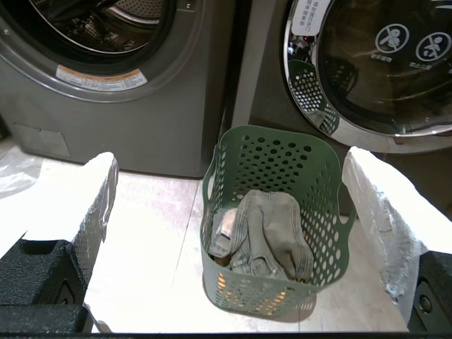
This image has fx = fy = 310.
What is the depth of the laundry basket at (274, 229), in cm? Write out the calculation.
Actual size ≈ 45.7 cm
Endpoints: (260, 316), (290, 132)
Apparent size = √((290 − 260)² + (316 − 132)²) = 186 px
Distance from the camera = focal length × actual size / apparent size = 310 × 45.7 / 186 = 76.2 cm
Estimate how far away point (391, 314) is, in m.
0.810
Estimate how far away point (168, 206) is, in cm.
97.0
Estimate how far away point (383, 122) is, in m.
0.713
